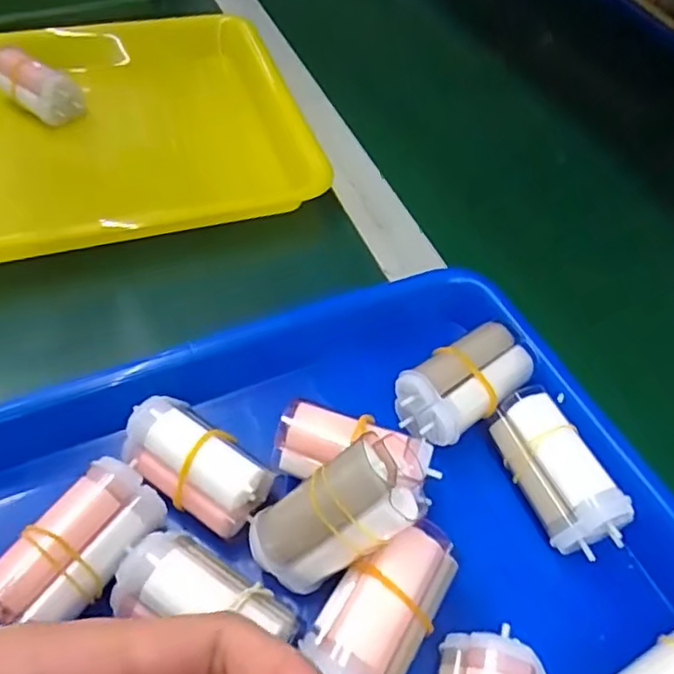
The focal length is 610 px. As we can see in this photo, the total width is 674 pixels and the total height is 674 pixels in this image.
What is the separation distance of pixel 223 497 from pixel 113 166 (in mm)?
497

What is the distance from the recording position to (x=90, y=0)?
1.779ft

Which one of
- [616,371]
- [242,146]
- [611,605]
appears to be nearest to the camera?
[611,605]

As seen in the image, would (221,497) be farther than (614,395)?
No

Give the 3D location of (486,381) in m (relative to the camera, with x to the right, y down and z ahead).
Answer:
(0.070, 0.021, 0.282)

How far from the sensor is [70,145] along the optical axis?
0.588 metres

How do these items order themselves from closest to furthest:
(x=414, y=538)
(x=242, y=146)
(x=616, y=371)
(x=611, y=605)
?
(x=414, y=538), (x=611, y=605), (x=242, y=146), (x=616, y=371)

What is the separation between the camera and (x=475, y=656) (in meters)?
0.211

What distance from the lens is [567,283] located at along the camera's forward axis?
0.746 meters

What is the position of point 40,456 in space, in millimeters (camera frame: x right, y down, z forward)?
(-136, 55, 276)

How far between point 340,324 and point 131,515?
0.135 m

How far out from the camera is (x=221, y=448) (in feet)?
0.818

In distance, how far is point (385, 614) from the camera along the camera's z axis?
213mm

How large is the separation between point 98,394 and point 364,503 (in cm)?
13.6

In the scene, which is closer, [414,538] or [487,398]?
[414,538]

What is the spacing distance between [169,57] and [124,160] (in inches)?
5.71

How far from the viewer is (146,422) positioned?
25.9cm

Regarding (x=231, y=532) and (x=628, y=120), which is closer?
(x=231, y=532)

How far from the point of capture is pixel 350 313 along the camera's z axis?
312mm

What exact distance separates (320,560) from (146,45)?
0.455 meters

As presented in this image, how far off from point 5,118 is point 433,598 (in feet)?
1.734

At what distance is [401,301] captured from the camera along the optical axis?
1.065 ft

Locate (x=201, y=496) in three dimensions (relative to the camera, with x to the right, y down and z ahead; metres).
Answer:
(-0.055, 0.064, 0.245)
